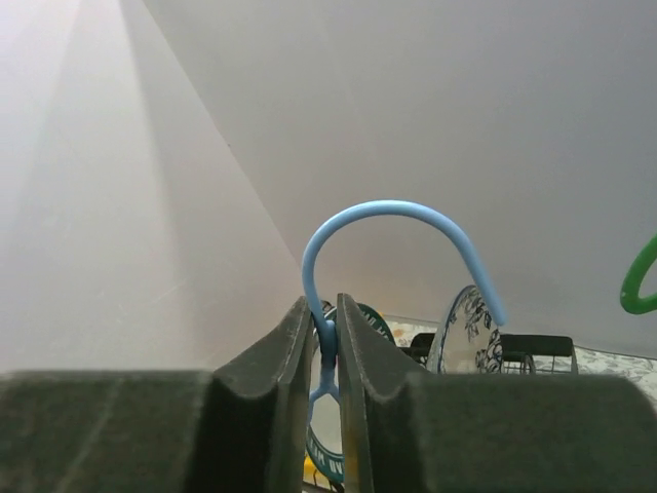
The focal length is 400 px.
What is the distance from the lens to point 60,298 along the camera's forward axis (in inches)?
29.13

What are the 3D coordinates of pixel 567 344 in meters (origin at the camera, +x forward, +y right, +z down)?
(0.668, 0.399, 0.156)

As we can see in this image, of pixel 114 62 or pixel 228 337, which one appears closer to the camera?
pixel 114 62

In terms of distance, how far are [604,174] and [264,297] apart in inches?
30.93

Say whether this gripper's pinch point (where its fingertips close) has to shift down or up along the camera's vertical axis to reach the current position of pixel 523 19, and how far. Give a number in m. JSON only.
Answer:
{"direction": "up", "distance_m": 0.310}

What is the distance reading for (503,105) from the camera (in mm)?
575

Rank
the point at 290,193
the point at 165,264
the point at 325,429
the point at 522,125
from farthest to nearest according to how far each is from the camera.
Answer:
the point at 290,193, the point at 165,264, the point at 522,125, the point at 325,429

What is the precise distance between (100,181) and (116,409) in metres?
0.879

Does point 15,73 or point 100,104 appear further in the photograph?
point 100,104

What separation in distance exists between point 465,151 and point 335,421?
457 mm

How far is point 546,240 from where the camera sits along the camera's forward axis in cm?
66.5

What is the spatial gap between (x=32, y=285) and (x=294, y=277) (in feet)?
1.986

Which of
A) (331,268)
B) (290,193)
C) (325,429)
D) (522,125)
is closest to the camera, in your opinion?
(325,429)

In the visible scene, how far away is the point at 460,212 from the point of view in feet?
2.393

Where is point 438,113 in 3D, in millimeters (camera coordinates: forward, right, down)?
(637, 174, -218)

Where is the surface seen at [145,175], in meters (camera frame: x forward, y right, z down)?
(0.843, -0.386, -0.159)

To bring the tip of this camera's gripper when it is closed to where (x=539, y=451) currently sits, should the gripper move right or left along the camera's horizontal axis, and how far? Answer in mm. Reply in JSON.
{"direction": "right", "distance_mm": 17}

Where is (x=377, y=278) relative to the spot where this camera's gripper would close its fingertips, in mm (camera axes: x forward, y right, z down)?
(835, 119, 48)

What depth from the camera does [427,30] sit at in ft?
1.871

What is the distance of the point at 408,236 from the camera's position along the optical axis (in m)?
0.839

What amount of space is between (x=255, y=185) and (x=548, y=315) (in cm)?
72.1

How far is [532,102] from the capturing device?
55.2cm

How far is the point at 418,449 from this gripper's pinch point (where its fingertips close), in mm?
114

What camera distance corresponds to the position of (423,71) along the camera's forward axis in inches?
23.97

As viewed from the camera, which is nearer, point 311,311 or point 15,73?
point 311,311

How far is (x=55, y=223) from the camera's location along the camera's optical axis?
2.407 feet

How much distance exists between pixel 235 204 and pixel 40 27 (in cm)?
49.3
